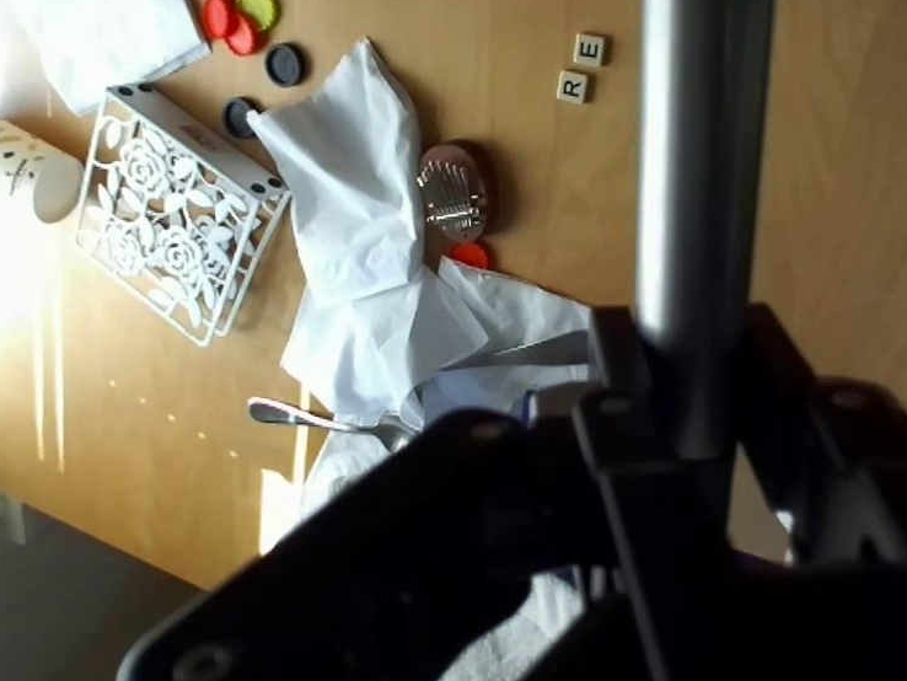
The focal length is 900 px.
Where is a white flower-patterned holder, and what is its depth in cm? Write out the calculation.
Pixel: (187, 204)
Edge pixels: (88, 153), (253, 273)
Apparent size = √((253 - 88)² + (273 - 153)²) = 204 px
Physical size ≈ 15.9 cm
Distance = focal length × physical size / apparent size = 900 × 15.9 / 204 = 70.1 cm
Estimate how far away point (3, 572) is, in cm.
105.9
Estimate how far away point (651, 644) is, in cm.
7.6
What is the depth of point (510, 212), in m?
0.62
